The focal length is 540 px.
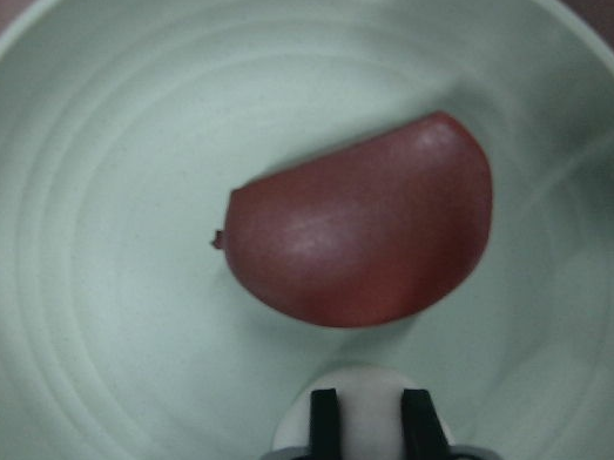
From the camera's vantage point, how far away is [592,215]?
0.475 feet

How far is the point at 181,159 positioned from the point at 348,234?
53 mm

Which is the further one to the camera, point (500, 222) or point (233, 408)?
point (233, 408)

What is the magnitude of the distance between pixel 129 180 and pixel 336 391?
0.084m

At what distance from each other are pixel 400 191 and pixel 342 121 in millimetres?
28

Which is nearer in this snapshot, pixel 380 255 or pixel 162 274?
pixel 380 255

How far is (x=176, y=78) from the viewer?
0.472 ft

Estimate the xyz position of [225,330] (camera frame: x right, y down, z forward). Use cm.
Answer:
(-2.6, 3.2, 17.3)

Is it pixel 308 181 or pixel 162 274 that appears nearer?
pixel 308 181

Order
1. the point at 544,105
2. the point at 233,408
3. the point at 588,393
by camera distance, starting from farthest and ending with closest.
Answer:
the point at 233,408, the point at 588,393, the point at 544,105

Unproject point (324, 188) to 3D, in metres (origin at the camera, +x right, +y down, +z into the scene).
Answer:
(0.005, -0.011, 0.141)

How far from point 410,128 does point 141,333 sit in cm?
10.5

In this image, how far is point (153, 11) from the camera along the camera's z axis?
0.127 meters

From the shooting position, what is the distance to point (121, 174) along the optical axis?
0.509 feet

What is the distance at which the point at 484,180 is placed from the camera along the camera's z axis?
138mm

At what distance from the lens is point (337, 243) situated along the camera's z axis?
5.48 inches

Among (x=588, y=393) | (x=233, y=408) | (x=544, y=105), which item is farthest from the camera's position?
(x=233, y=408)

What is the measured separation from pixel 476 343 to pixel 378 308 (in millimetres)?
41

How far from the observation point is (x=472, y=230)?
5.47 inches

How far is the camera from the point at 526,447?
17.0cm

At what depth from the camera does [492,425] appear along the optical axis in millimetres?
172

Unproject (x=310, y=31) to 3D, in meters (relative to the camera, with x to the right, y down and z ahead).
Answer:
(0.001, -0.050, 0.136)

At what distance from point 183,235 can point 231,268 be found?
0.019 meters
